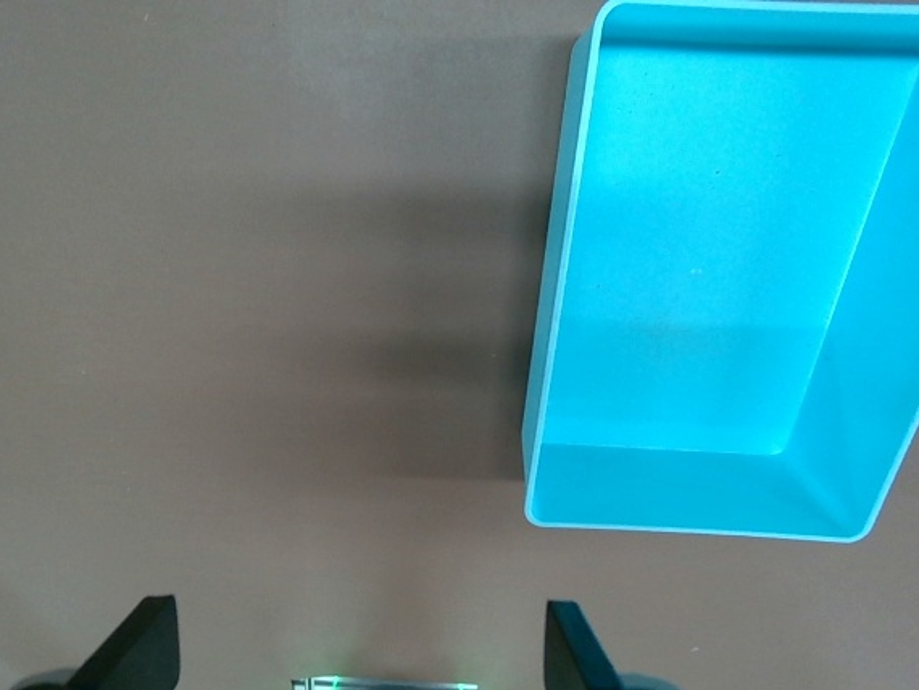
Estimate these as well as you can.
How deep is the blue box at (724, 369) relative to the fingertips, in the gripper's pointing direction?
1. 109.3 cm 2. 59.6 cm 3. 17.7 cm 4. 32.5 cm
4. 32.5 cm
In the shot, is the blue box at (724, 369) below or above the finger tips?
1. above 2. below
1. above
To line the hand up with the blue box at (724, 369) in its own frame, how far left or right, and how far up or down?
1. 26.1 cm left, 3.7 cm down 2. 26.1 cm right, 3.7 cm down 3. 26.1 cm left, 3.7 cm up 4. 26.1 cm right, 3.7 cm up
4. 26.1 cm right, 3.7 cm up
